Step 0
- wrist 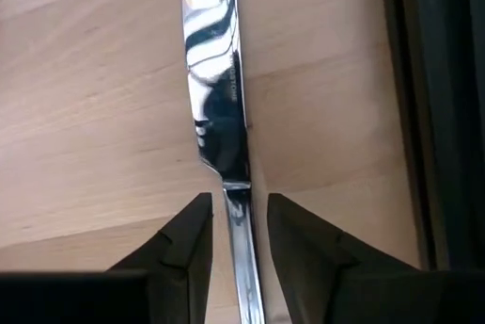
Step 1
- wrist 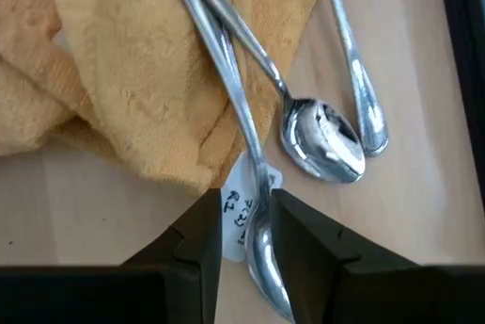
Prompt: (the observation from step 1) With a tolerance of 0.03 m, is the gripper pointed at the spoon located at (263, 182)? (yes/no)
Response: Yes.

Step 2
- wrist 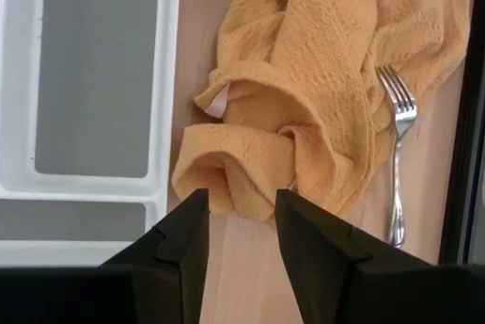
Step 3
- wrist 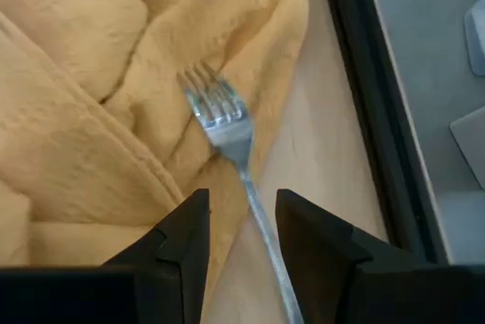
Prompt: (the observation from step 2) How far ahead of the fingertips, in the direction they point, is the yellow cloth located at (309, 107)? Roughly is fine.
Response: It's 0.12 m.

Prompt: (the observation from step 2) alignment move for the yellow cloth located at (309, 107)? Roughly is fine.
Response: 0.06 m to the right and 0.01 m up.

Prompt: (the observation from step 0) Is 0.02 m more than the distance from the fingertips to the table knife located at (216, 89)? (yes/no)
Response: No.

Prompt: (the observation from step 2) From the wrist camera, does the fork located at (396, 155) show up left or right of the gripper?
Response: My answer: right.

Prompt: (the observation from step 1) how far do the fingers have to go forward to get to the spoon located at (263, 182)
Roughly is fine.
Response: 0.04 m ahead.

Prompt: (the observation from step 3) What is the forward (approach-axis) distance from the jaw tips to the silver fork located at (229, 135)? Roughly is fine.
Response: 0.07 m ahead.

